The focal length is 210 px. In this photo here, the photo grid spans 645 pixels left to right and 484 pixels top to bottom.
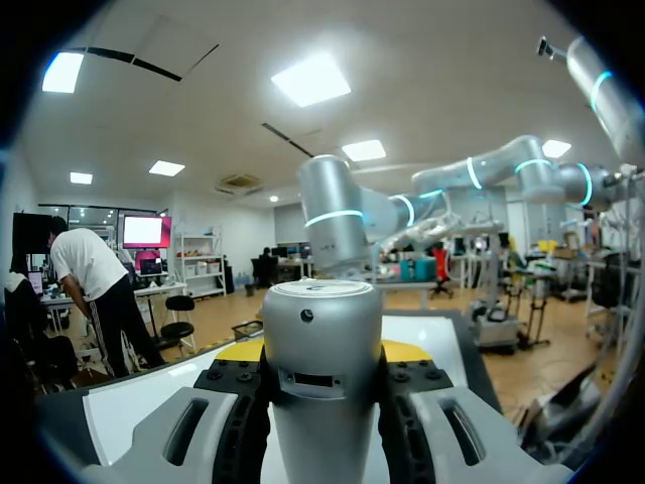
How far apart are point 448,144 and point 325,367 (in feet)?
12.286

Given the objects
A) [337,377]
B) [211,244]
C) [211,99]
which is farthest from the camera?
[211,244]

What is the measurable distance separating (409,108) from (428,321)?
2.439m

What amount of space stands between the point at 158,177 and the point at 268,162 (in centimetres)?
237.2

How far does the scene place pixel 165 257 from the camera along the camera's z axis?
4.004 m

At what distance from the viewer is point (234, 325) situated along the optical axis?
108.19 inches

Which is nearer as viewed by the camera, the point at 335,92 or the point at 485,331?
the point at 485,331

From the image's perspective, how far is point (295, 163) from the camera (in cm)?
366.7

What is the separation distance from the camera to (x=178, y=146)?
2.309 meters

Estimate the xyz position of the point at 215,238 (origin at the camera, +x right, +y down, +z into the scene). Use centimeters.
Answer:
(-281.0, -27.7, 481.8)

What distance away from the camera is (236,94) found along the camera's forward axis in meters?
1.619

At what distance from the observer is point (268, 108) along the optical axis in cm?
197.7

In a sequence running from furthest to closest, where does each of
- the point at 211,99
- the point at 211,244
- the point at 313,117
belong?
the point at 211,244, the point at 313,117, the point at 211,99

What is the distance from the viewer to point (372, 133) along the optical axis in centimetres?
269.3

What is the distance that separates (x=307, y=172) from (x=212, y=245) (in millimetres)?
5273

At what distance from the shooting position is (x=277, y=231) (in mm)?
6110

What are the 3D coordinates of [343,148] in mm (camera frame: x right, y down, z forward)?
(246, -1601, 3123)

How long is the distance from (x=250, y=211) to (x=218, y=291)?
2.450m

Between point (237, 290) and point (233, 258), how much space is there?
85.9 cm

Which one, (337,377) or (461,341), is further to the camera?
(461,341)

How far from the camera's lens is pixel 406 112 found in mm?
2097

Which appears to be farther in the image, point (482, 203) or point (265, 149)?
point (482, 203)

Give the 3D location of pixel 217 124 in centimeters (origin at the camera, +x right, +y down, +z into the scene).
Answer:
(-138.0, -156.3, 207.3)
